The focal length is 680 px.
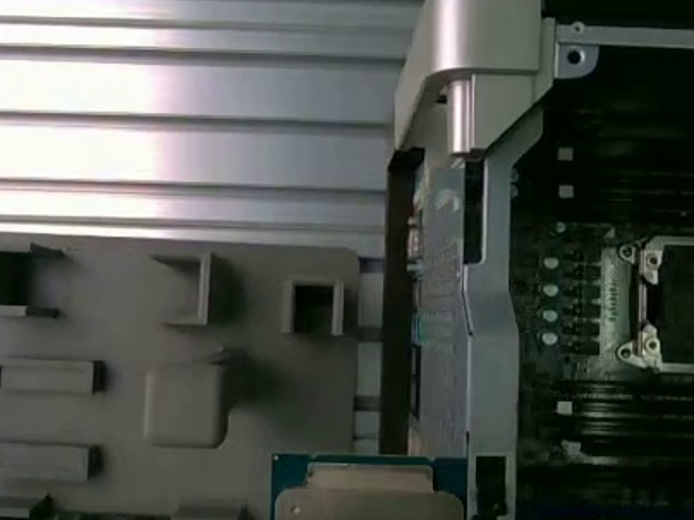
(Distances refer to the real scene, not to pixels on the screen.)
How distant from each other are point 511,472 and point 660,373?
194 millimetres

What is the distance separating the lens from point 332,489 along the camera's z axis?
15.0 centimetres

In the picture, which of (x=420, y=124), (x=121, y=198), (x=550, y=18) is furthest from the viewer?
(x=121, y=198)

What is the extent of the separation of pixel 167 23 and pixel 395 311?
217mm

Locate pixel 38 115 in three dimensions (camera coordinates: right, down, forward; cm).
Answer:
(-18.2, -8.5, 39.8)

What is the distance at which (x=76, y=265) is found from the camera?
38.5 centimetres

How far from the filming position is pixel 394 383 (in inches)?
14.82

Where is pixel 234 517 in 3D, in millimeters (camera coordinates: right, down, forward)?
(-60, 138, 358)

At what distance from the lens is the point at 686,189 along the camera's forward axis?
38.3 cm

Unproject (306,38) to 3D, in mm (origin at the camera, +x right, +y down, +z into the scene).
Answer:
(-24, -131, 408)

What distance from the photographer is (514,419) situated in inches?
8.76

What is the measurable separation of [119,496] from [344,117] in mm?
253

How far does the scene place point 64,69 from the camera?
1.315 ft

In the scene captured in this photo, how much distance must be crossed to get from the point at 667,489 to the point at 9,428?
0.366 meters

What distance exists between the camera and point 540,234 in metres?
0.380

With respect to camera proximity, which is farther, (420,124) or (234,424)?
(234,424)

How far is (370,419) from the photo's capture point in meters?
0.390

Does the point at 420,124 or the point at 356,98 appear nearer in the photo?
the point at 420,124

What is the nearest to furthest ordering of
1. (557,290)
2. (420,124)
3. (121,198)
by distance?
(420,124) < (557,290) < (121,198)

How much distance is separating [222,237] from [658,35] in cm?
24.9

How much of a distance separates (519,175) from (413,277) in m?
0.081

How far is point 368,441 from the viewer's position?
389 millimetres

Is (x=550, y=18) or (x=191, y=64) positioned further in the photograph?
(x=191, y=64)
